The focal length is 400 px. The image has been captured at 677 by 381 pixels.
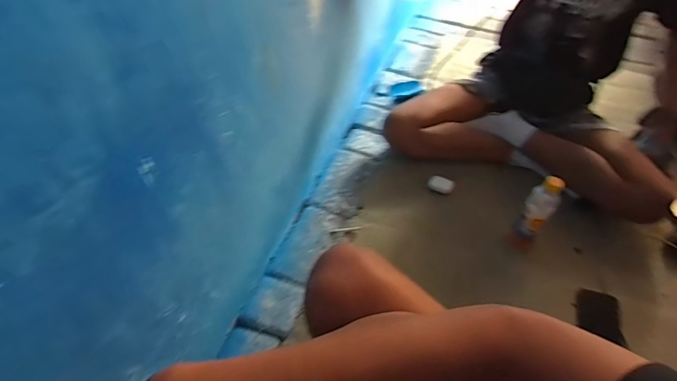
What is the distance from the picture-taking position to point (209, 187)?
25.98 inches

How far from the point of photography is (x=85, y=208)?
0.452 m

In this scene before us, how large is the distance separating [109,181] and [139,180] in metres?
0.046

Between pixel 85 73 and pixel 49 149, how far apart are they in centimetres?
8.1

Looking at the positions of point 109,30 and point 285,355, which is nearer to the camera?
point 285,355

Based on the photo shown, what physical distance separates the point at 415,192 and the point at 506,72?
17.70 inches

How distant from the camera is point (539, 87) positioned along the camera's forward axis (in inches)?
43.77

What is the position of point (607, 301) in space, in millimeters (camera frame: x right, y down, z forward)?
(572, 236, 824)

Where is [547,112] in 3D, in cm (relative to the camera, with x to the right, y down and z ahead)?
(61.5, -22.9, 114.1)

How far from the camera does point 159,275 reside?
0.596m

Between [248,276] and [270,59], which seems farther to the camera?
[248,276]

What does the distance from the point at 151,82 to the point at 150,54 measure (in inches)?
1.26

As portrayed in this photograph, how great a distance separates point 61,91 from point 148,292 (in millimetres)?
306

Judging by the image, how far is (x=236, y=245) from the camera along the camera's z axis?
30.85 inches

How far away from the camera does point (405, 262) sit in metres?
0.957

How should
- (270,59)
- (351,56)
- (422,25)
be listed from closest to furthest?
(270,59)
(351,56)
(422,25)

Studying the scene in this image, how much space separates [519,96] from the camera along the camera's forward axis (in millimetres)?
1167

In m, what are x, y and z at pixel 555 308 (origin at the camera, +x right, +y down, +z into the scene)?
(0.465, 0.253, 0.838)

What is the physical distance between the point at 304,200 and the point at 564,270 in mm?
651

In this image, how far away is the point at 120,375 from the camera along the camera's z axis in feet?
1.847

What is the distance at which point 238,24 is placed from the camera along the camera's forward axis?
59.5cm

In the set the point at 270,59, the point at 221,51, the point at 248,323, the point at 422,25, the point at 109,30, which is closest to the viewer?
the point at 109,30

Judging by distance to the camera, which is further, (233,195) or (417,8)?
(417,8)
